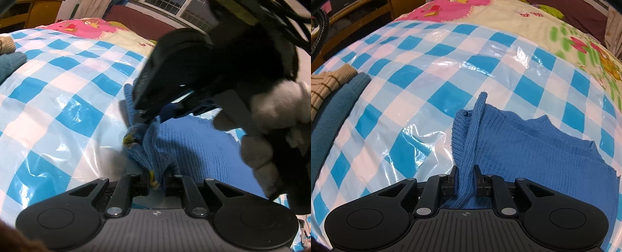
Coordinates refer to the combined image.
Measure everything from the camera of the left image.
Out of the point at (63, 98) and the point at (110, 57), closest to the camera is the point at (63, 98).
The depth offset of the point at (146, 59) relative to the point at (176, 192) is thirty-three centimetres.
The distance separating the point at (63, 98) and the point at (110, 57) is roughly twenty-four centimetres.
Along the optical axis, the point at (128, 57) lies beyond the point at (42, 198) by thirty centimetres.
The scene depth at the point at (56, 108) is sixteen centimetres.
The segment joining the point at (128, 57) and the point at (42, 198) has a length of forty-two centimetres.
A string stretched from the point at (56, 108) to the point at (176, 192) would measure seventeen centimetres.
